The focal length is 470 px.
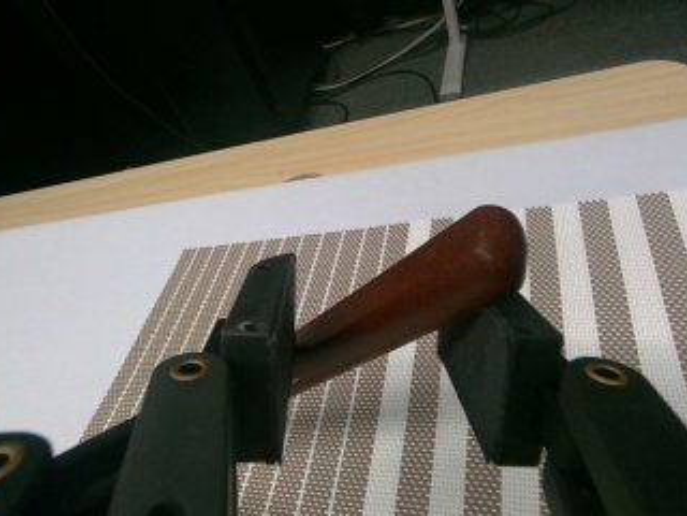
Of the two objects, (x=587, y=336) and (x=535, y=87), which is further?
(x=535, y=87)

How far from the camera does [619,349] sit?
0.169 metres

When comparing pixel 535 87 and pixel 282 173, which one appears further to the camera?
pixel 282 173

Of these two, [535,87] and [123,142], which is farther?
[123,142]

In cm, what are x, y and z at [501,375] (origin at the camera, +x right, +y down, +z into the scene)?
(2.5, 1.8, 7.5)

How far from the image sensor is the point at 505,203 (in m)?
0.235

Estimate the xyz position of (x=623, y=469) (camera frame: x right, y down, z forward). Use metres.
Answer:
(0.030, 0.023, 0.051)

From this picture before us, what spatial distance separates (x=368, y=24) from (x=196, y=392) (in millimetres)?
2330

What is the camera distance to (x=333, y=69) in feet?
6.698

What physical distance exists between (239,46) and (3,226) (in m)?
1.104

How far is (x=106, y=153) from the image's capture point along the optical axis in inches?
59.38

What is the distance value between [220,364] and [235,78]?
154.4 centimetres

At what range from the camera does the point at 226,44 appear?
4.538ft

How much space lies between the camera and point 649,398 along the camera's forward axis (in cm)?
6.3

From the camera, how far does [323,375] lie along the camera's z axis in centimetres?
11.2

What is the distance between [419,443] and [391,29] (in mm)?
2223

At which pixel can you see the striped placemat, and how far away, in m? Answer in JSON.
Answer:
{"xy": [662, 259], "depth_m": 0.187}

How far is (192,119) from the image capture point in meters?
1.538

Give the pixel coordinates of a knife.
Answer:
[417, 284]
